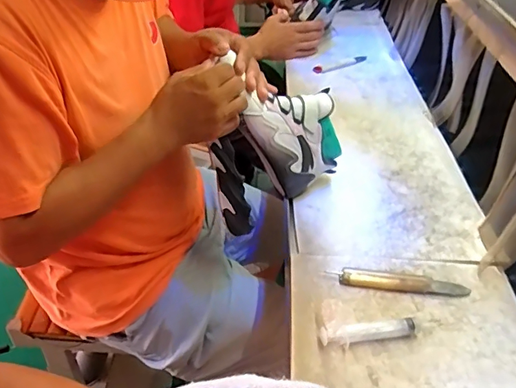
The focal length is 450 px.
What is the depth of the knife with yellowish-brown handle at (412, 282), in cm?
61.2
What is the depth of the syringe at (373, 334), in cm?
54.8
